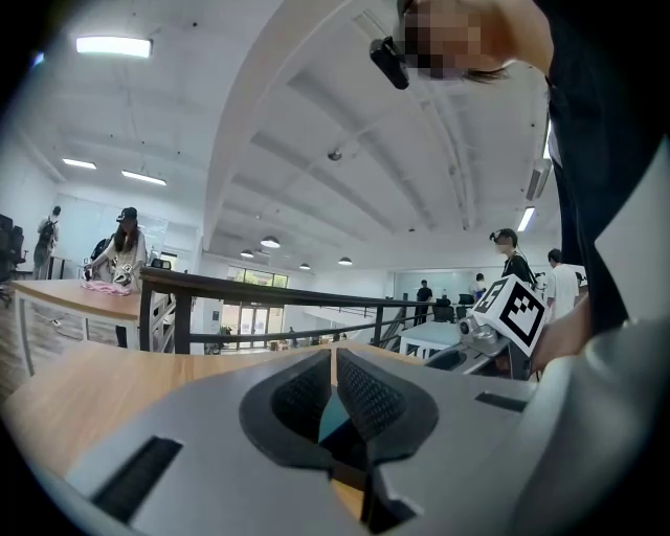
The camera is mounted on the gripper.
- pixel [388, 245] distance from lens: 6.35 metres.
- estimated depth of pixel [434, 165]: 2.65 metres.
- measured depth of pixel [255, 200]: 4.49 metres.
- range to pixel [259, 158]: 3.02 metres.
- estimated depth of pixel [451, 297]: 4.96 metres.
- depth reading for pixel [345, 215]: 5.48 metres.
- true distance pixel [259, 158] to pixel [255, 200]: 1.69 metres.
